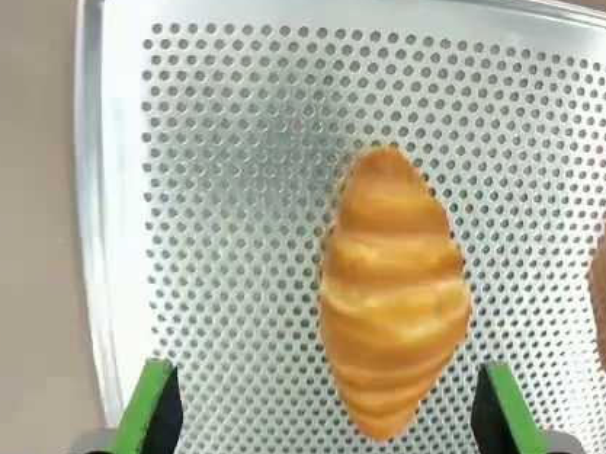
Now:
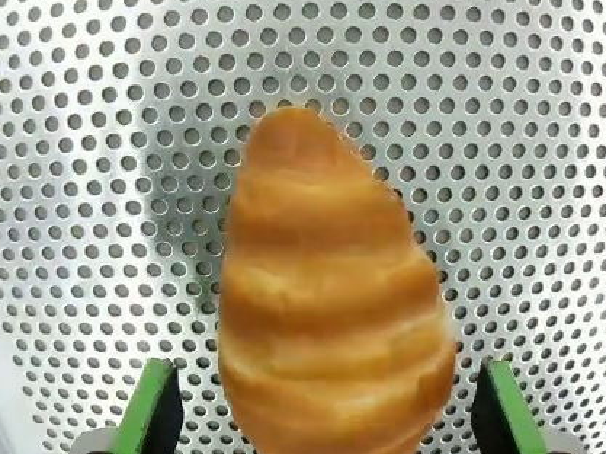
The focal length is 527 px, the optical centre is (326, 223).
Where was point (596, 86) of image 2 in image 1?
[574, 144]
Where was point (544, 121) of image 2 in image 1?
[536, 166]
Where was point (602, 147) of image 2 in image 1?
[574, 185]
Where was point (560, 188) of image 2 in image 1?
[543, 210]
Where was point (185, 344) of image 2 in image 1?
[286, 296]
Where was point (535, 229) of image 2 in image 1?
[525, 235]
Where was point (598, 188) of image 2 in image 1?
[569, 212]
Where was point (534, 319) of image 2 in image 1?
[520, 299]
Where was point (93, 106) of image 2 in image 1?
[247, 130]
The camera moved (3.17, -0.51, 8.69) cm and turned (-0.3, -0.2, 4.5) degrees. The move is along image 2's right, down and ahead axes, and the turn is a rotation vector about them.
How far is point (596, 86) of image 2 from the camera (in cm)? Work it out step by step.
Match in image 1: (574, 144)
Lens distortion: too large to triangulate
Depth ≈ 15.7 cm
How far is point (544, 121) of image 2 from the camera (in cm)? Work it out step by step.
Match in image 1: (536, 166)
Lens distortion: too large to triangulate
Depth ≈ 15.7 cm
